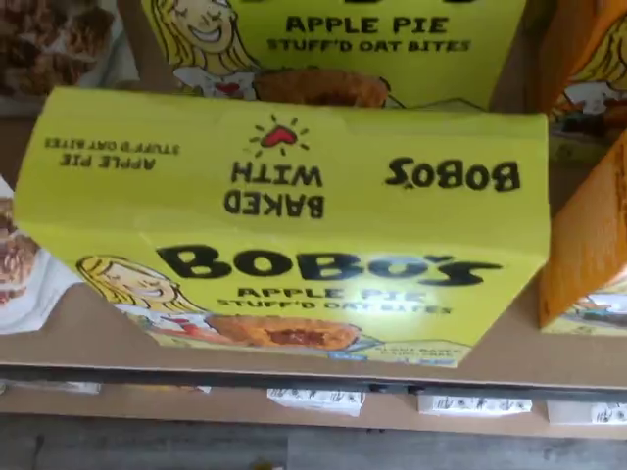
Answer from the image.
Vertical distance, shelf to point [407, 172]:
15.1 centimetres.
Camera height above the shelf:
30.9 centimetres.
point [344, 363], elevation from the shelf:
0.0 centimetres.
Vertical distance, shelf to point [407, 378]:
0.0 centimetres.
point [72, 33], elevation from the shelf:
5.3 centimetres.
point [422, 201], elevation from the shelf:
15.1 centimetres.
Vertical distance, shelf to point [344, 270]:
13.0 centimetres.
